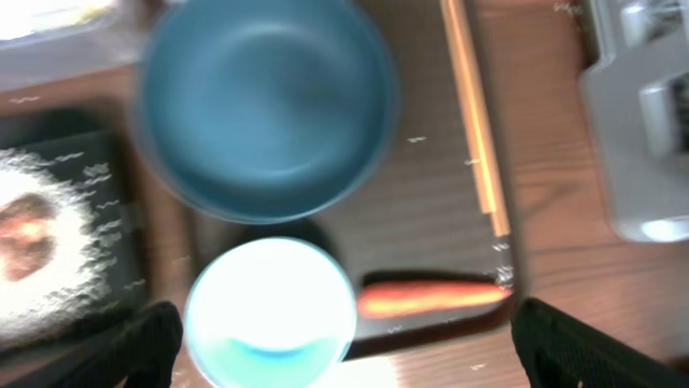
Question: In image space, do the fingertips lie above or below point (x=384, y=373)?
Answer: Above

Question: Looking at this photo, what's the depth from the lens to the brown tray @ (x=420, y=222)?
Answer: 328 millimeters

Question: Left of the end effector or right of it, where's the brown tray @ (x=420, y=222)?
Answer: Right

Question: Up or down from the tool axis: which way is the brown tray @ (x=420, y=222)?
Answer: Down

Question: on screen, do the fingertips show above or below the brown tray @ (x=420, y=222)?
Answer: Below

